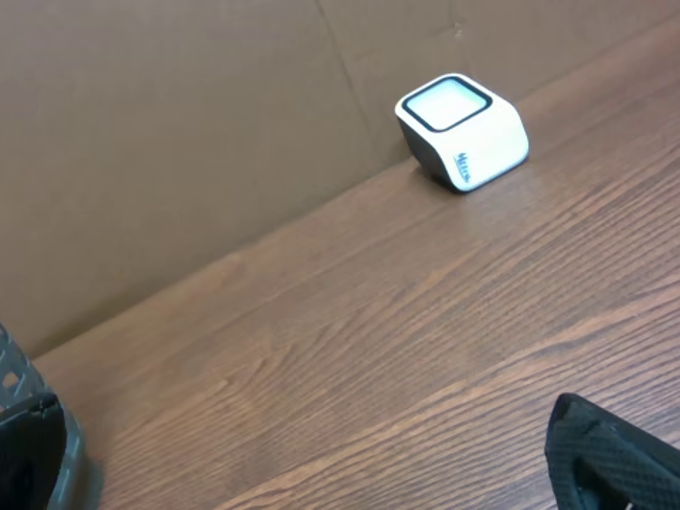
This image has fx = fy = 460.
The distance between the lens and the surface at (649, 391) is 25.1 centimetres.
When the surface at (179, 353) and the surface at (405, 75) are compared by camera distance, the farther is the surface at (405, 75).
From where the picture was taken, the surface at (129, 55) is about 51.7 centimetres away.
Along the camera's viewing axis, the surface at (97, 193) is 57.5 centimetres out.
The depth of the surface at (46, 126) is 52.9 centimetres.
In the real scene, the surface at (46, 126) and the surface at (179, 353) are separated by 32.8 centimetres, point to point.
